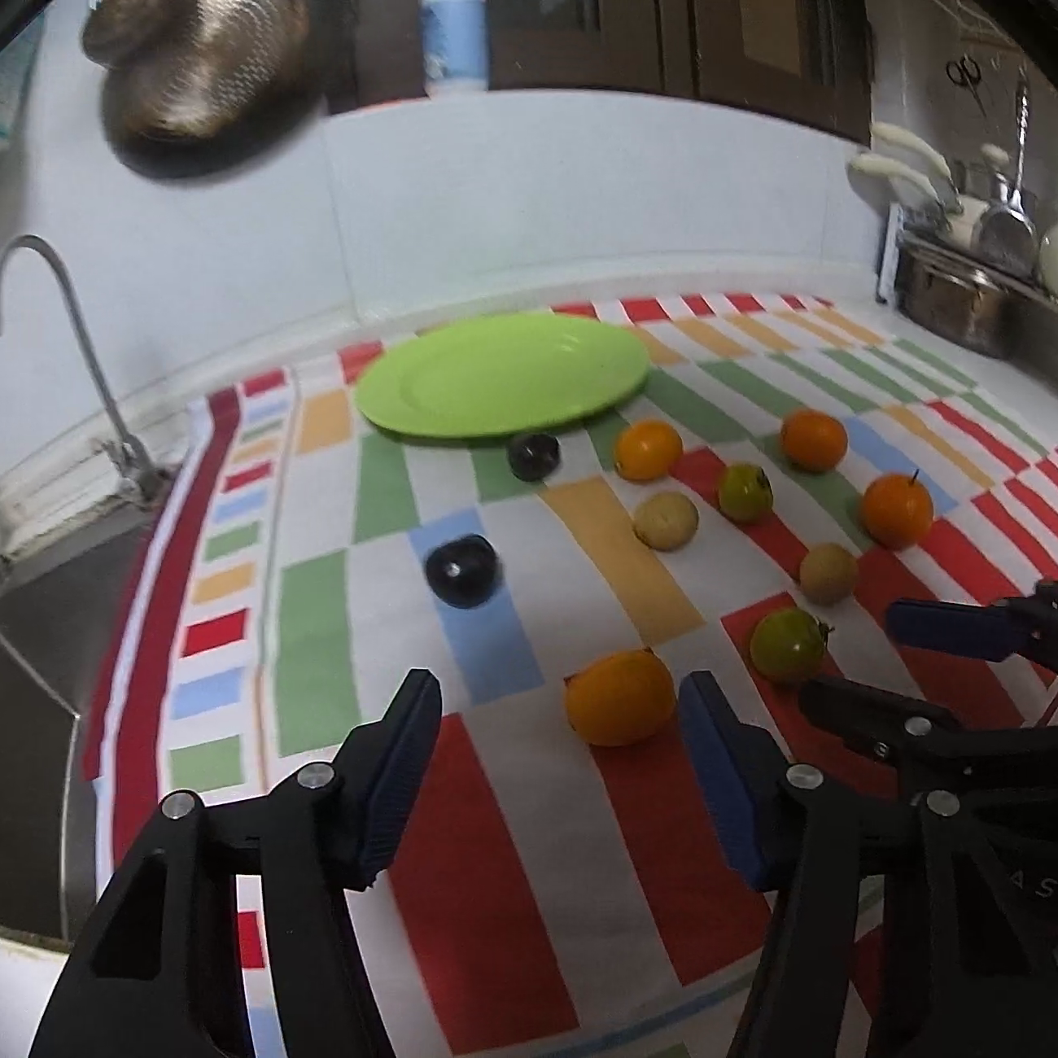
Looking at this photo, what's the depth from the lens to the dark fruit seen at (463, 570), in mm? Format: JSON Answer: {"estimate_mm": 195}
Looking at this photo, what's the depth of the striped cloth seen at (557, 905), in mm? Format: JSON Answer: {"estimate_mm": 121}
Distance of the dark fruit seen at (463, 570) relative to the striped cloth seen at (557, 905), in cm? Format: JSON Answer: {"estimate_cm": 13}
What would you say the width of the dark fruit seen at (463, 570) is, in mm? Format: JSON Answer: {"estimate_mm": 30}
